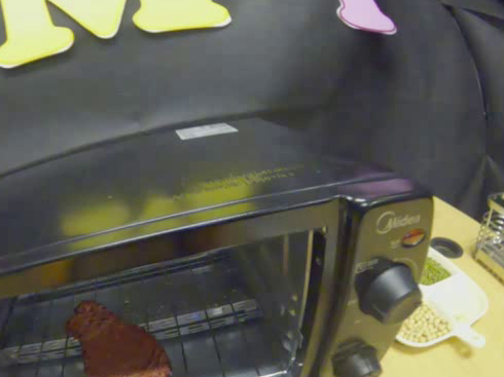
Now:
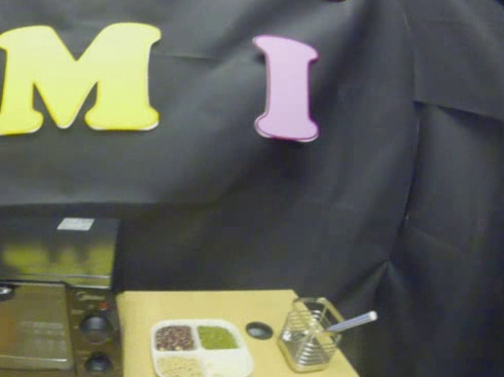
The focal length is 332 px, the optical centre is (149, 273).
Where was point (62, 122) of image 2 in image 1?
[102, 32]
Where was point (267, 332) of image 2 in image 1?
[453, 247]
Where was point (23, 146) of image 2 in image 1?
[52, 75]
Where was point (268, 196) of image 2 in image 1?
[376, 95]
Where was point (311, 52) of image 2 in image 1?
out of view
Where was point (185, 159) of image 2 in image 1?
[280, 56]
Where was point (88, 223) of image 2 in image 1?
[223, 126]
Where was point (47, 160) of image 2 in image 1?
[94, 84]
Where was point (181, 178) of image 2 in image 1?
[284, 78]
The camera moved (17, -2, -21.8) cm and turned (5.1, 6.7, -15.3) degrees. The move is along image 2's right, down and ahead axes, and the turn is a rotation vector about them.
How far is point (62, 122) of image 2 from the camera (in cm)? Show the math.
Match in image 1: (102, 32)
Lens distortion: too large to triangulate
Estimated depth ≈ 58.7 cm
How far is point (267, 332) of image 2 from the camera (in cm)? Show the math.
Match in image 1: (453, 247)
Lens distortion: too large to triangulate
Estimated depth ≈ 55.8 cm
